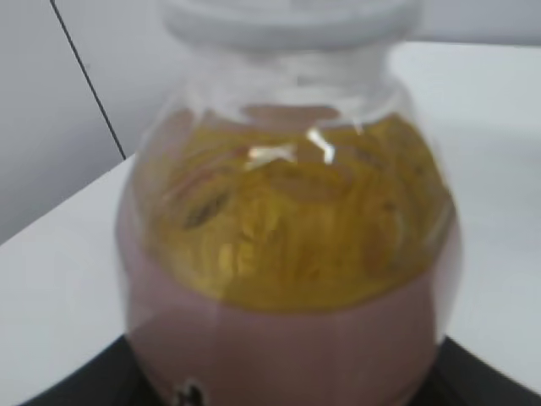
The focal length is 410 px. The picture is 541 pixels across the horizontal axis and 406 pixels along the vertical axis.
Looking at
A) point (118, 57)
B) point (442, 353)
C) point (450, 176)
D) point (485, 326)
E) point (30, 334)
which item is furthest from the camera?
point (118, 57)

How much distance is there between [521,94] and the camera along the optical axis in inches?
18.64

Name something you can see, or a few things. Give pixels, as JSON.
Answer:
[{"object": "bottle", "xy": [287, 254]}]

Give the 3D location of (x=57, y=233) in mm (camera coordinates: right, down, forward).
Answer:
(-213, 45, 418)

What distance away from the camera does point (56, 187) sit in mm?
527

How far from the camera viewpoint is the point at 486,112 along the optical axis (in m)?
0.456

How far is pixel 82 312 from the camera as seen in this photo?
0.329m

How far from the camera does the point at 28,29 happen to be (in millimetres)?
452

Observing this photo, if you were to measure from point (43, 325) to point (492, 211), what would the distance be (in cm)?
36.7

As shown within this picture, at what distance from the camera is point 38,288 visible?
0.361 metres

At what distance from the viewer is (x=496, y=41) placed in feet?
1.944

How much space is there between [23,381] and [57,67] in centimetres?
34.7

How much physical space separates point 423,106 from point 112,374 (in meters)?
0.482

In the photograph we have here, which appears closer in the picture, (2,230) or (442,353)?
(442,353)

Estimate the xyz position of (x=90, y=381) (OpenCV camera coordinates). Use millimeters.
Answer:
(-31, 33, 73)

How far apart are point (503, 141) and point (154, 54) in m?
0.445

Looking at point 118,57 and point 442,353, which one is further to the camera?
point 118,57

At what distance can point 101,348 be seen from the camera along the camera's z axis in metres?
0.300
